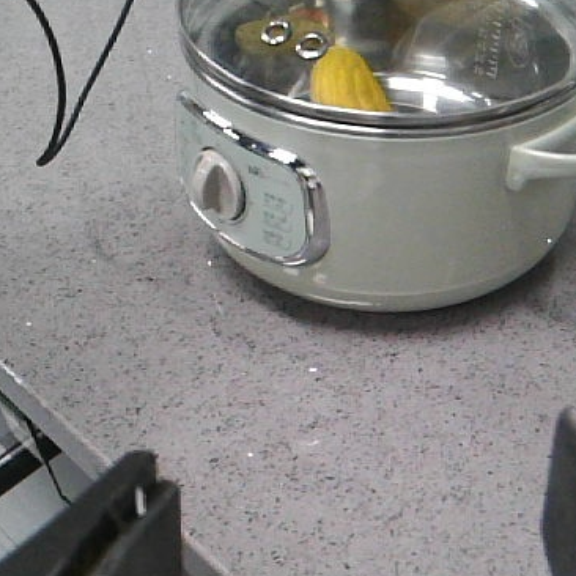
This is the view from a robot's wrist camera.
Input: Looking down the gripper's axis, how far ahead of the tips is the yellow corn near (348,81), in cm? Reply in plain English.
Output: Along the tool axis, the yellow corn near (348,81) sits beyond the tool tip by 39.4 cm.
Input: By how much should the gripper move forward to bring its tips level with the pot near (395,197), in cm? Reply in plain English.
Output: Counting only the direction the gripper points, the pot near (395,197) is ahead of the jaw tips by 27.2 cm.
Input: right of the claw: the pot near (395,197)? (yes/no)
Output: yes
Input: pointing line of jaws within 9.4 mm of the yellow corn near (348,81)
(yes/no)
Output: no
